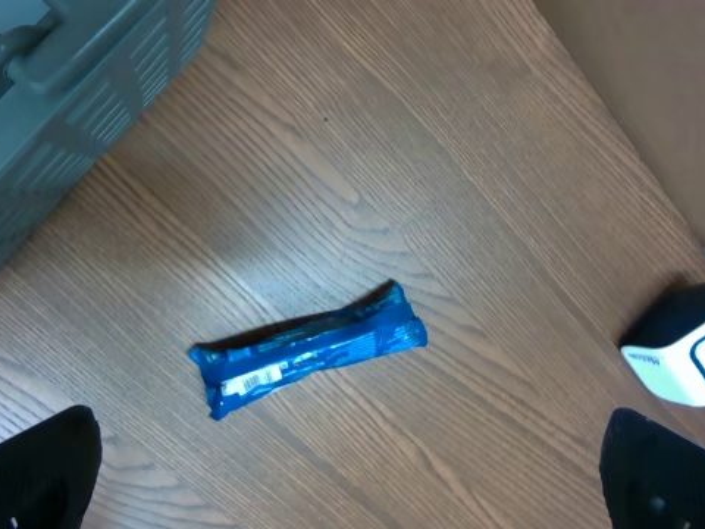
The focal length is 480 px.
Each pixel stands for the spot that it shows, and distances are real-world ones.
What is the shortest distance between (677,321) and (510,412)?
19.5 centimetres

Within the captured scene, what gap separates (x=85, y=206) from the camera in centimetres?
35.9

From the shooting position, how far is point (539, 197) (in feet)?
1.562

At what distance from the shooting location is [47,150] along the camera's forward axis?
0.202 metres

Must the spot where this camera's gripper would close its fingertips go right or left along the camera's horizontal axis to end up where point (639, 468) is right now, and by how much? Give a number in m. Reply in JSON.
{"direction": "right", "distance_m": 0.051}

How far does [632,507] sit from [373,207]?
35.7 cm

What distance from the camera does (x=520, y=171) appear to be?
0.467m

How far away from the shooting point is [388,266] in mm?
436

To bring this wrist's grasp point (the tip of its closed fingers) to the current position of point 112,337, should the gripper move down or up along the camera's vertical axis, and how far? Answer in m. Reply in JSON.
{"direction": "down", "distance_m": 0.024}

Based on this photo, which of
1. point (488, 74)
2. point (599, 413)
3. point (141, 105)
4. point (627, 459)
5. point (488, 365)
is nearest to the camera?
point (627, 459)

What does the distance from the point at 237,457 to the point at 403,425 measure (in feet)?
0.511

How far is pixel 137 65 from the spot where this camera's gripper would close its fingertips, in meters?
0.207

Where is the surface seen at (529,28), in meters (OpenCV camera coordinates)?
(0.169, -0.225, 0.456)

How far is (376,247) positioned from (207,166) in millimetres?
160

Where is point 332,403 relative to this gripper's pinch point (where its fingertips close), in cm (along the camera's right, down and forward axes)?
(-1.6, 9.2, 33.7)

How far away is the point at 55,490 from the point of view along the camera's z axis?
0.265 ft

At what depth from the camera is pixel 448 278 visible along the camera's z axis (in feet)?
1.492

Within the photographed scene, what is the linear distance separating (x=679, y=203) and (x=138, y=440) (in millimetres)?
590

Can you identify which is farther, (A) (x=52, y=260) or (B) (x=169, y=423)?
(B) (x=169, y=423)

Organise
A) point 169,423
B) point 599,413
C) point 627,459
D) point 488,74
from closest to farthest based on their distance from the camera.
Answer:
point 627,459 → point 169,423 → point 488,74 → point 599,413

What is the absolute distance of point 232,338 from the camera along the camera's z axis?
40.1 centimetres

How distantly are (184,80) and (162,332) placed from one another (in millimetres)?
202

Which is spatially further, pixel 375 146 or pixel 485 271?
pixel 485 271

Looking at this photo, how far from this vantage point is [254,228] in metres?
0.398

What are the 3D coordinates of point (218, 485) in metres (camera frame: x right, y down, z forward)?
(-0.117, 0.192, 0.410)

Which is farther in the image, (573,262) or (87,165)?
(573,262)

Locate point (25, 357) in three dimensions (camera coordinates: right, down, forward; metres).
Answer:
(-0.250, 0.071, 0.357)
